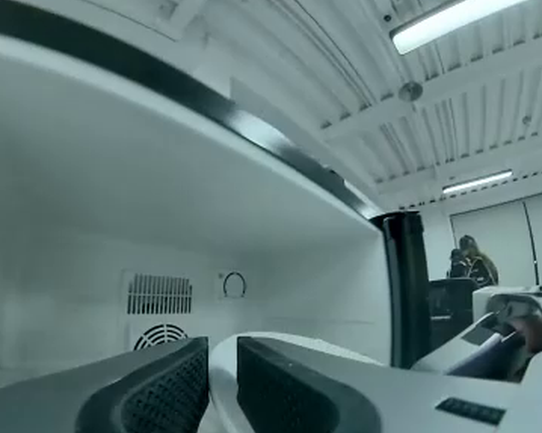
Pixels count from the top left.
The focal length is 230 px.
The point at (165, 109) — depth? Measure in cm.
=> around 9.2 centimeters
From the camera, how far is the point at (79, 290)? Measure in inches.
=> around 7.3 inches
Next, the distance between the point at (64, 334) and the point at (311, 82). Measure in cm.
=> around 258.4 centimeters
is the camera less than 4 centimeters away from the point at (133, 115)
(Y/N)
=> N
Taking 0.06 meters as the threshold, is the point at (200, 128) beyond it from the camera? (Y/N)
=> Y
